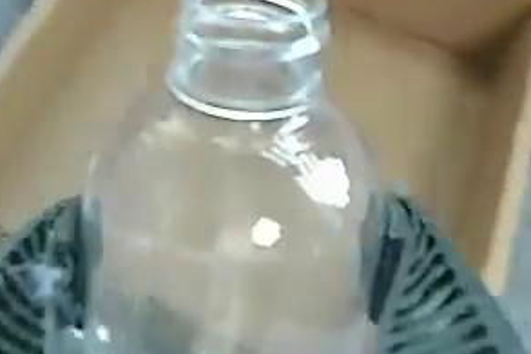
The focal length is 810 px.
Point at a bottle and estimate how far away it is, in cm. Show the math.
Pixel: (231, 186)
Endpoints: (85, 230), (362, 236)
Span in pixels = √((362 - 85)² + (236 - 230)²) = 277 px
Actual span ≈ 3.7 cm
Depth = focal length · actual span / span in pixels = 810 · 3.7 / 277 = 10.8 cm
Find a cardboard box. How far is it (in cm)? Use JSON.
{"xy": [441, 44], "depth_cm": 31.3}
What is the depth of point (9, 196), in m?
0.254
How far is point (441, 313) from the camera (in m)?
0.099
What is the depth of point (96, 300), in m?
0.107
